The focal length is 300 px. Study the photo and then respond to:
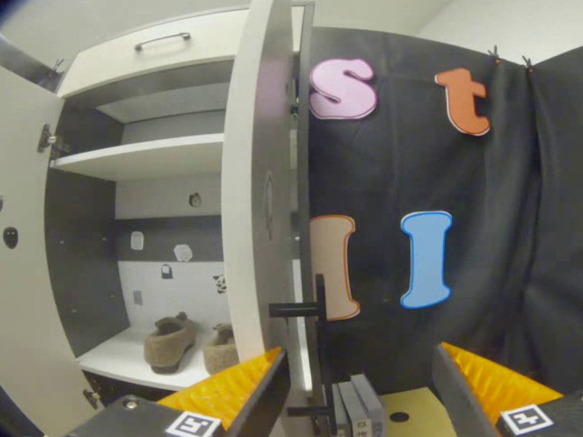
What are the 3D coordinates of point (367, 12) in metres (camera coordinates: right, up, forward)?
(0.552, 2.215, 2.019)

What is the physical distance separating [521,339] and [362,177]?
0.781 m

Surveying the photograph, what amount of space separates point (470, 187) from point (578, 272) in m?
0.416

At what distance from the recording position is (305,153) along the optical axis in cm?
37.8

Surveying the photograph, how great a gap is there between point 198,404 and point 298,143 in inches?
13.85

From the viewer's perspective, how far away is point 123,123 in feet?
2.225

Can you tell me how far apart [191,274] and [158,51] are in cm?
56.8

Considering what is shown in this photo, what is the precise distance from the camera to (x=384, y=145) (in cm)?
70.5

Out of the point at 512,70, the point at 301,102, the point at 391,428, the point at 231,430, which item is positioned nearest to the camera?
the point at 231,430

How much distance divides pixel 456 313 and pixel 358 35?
1.037 meters

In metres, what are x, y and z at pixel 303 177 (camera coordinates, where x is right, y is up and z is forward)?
(0.014, 0.060, 0.374)

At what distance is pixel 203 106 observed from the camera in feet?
2.070

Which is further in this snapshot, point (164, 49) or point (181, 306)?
point (181, 306)

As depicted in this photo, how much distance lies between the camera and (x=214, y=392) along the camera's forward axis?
0.099m

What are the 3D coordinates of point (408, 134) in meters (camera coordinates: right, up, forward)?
(0.300, 0.261, 0.700)

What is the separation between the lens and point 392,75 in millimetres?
717

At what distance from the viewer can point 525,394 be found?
0.063m

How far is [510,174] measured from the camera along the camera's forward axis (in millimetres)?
643

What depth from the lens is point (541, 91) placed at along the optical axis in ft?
2.012

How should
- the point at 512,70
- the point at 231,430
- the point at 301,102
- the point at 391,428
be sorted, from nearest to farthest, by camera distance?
the point at 231,430 < the point at 301,102 < the point at 391,428 < the point at 512,70

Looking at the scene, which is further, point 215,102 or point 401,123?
point 401,123

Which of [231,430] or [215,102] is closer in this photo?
[231,430]

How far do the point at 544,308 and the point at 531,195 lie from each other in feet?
1.280
